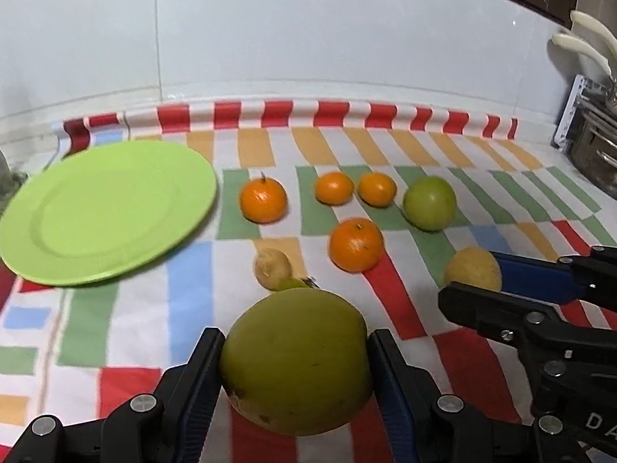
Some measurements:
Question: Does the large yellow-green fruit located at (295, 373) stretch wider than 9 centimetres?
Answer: No.

